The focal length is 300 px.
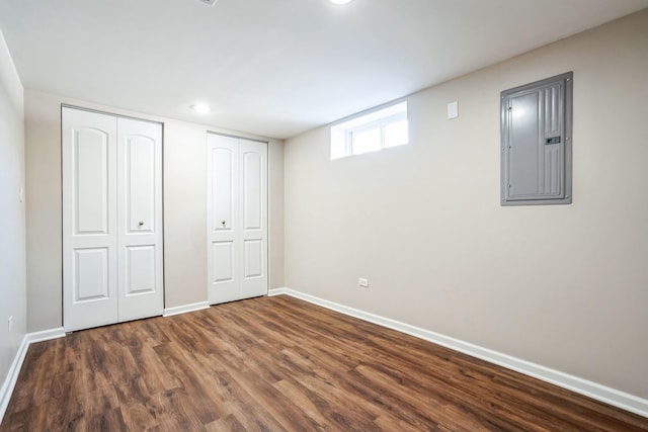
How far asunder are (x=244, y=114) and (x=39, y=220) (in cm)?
230

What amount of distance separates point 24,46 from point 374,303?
3.68m

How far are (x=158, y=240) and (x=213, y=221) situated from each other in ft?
2.35

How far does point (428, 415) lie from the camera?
5.89ft

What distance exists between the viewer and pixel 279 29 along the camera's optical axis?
1.99 meters

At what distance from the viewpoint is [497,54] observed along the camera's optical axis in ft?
7.52

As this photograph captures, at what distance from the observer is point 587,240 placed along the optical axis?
202 centimetres

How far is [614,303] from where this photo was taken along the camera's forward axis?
192cm

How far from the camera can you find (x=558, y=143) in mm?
2119

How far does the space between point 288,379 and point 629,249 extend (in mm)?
2387

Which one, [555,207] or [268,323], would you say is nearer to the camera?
[555,207]

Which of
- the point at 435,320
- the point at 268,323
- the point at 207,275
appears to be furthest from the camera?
the point at 207,275

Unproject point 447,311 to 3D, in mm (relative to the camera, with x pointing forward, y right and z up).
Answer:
(2752, 1119, -866)

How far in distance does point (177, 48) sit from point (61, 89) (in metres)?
1.59

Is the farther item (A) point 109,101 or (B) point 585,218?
(A) point 109,101

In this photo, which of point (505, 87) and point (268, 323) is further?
point (268, 323)

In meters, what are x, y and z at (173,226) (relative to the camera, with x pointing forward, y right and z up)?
(3.78, -1.88, -0.13)

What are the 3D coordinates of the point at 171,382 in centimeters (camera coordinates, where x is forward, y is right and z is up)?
(217, -109, -120)

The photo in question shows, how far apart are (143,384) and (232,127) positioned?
10.4ft

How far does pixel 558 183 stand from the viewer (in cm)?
212

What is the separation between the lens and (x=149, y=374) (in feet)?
7.50

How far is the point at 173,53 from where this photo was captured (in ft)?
7.40

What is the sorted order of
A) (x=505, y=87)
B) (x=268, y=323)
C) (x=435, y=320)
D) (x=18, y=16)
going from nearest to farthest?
(x=18, y=16), (x=505, y=87), (x=435, y=320), (x=268, y=323)
